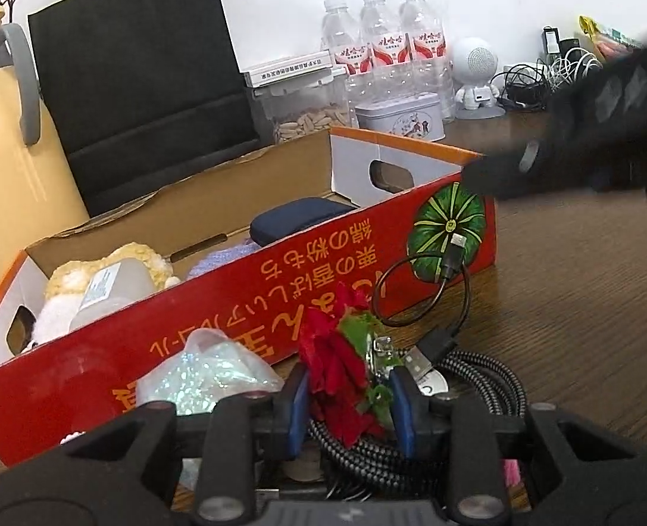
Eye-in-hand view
Q: How far off is point x=513, y=284 from whoever took this picture?
a) 25 centimetres
b) 89 centimetres
c) 47 centimetres
A: a
Q: how far point x=50, y=304 from point x=348, y=184
a) 28 centimetres
b) 19 centimetres
A: a
Q: What depth does the camera see point x=50, y=304 at?
a) 26 centimetres
b) 12 centimetres
A: a
Q: 50 centimetres — is point x=523, y=255 closer than that to the camera?
a) No
b) Yes
A: b
Q: Depth-wise, how much farther is point x=325, y=136 than point x=600, y=385?
a) 27 centimetres
b) 42 centimetres
A: a
